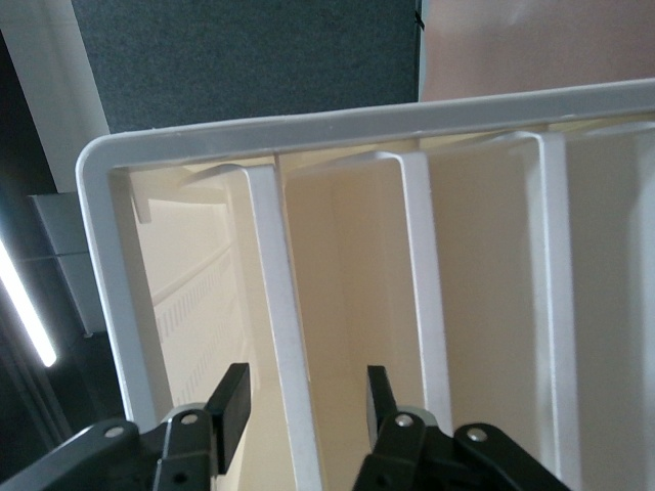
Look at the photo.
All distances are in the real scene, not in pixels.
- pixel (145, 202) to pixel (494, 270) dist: 182 mm
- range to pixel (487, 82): 404 mm
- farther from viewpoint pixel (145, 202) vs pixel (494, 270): pixel (494, 270)
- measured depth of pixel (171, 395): 187 mm
